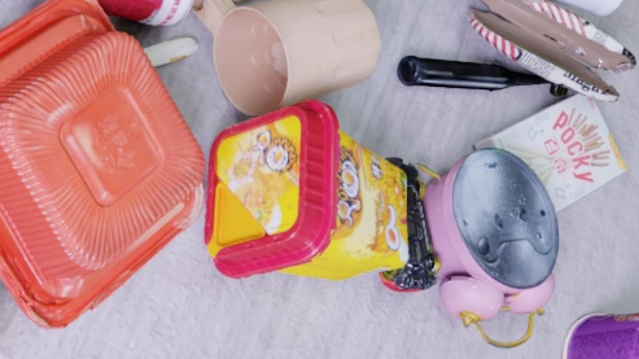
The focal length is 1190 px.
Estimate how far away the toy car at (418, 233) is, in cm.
93.6
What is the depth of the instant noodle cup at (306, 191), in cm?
85.1
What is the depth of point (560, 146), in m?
1.063
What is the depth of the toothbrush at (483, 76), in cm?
107.0
